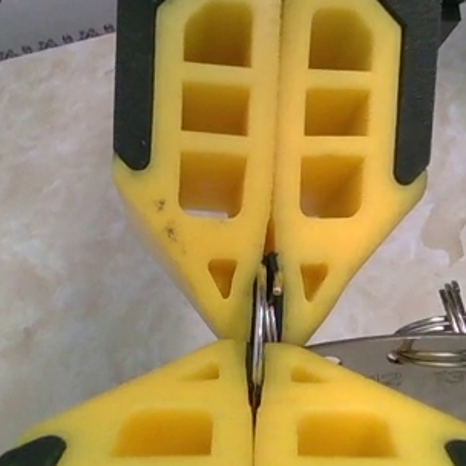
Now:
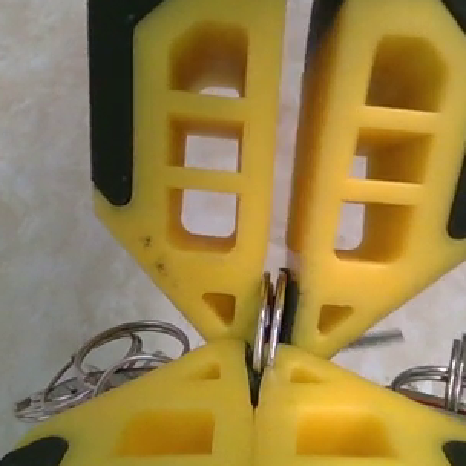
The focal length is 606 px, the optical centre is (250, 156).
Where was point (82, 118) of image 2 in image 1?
[105, 193]
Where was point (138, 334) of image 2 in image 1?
hidden
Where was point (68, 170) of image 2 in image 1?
[94, 241]
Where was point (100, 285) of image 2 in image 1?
[127, 343]
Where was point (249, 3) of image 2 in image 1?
moved
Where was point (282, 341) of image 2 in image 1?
moved
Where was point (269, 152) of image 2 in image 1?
moved
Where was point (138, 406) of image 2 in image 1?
on the gripper
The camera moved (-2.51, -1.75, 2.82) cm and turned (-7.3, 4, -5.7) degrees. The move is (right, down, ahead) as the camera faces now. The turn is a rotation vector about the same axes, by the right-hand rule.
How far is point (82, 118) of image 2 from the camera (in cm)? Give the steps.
Same point in image 1: (105, 193)
Lens distortion: small
With the camera's turn undone = (105, 193) rotated by (7.3, -4, 5.7) degrees = (60, 99)
Shift in x = 60 - 82 = -22 px
Pixels from centre = 60 - 250 = -190 px
Depth = (focal length * move right - pixels from centre * move ahead) / shift = (606 * (-2.51) - (-190) * 2.82) / (-22) = (-1521.06 - (-535.8)) / (-22) = -985.26 / (-22) = 44.8 cm
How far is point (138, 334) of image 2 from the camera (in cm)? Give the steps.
Same point in image 1: hidden, so can't triangulate
Depth ~ 33.6 cm
